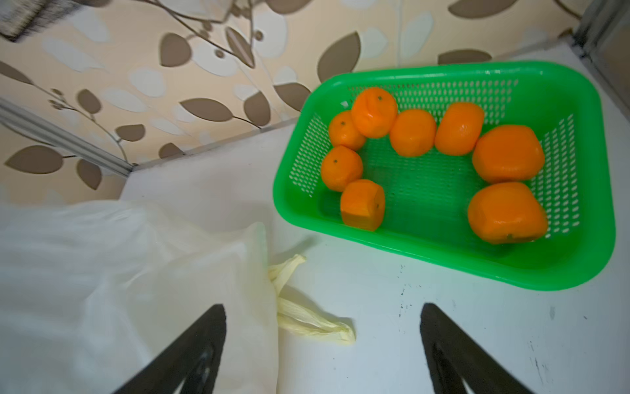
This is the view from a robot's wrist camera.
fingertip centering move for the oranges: right by 14.3 cm, up by 1.1 cm
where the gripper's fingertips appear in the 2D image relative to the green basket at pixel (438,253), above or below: below
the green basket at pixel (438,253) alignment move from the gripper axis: right by 12.6 cm, down by 7.2 cm
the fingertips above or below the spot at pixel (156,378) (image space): above
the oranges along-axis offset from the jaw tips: 29.0 cm
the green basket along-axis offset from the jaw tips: 12.4 cm
